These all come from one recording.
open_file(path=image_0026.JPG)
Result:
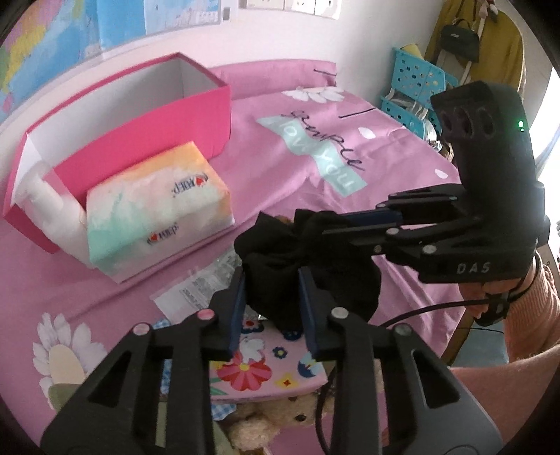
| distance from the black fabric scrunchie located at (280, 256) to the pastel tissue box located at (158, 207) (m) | 0.097 |
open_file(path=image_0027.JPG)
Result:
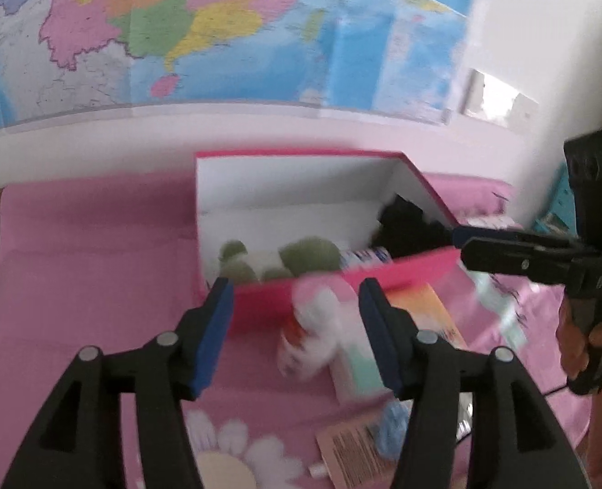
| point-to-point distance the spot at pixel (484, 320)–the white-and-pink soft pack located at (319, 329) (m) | 0.268 |
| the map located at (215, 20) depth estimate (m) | 0.217 |
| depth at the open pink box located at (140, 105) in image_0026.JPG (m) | 0.268 |
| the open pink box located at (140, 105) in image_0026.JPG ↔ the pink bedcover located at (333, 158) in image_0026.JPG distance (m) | 0.313 |
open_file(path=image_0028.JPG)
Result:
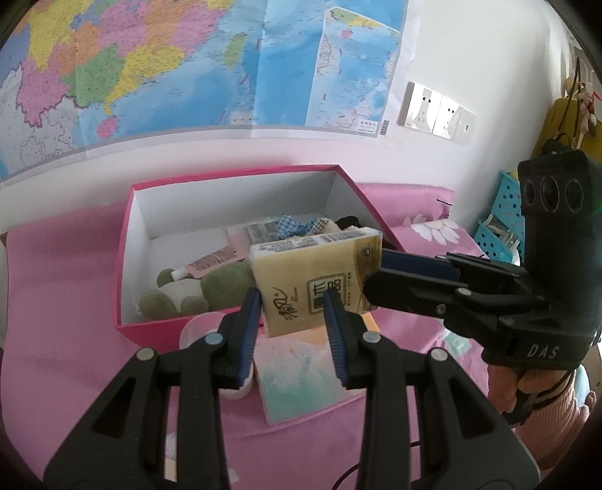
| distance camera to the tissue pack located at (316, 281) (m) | 0.117 |
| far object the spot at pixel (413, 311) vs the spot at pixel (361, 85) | spot at pixel (361, 85) |
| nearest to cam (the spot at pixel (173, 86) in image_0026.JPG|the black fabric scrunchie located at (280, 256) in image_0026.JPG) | black fabric scrunchie located at (280, 256) in image_0026.JPG |
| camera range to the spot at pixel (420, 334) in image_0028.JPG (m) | 0.250 |
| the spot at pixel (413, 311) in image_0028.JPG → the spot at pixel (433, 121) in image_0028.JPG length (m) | 0.424 |
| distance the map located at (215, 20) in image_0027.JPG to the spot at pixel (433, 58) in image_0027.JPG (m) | 0.296 |
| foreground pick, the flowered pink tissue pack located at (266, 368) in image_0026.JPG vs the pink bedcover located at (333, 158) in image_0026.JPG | flowered pink tissue pack |
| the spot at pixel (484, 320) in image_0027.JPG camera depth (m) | 0.304 |
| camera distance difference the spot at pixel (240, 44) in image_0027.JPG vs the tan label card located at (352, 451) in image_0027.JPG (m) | 0.053 |
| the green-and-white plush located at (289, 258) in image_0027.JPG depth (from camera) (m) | 0.253 |
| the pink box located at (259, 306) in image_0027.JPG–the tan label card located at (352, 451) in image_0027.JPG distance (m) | 0.156 |
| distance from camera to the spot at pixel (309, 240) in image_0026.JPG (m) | 0.131 |
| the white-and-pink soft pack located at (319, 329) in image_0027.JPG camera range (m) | 0.176 |
